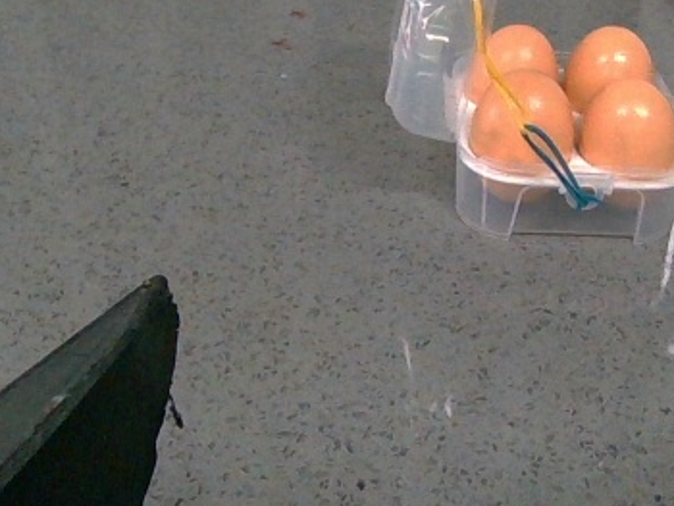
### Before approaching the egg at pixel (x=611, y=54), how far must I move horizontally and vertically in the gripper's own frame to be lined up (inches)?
right: 3.0 in, then down: 2.7 in

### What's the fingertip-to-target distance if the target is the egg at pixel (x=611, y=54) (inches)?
around 10.3 in

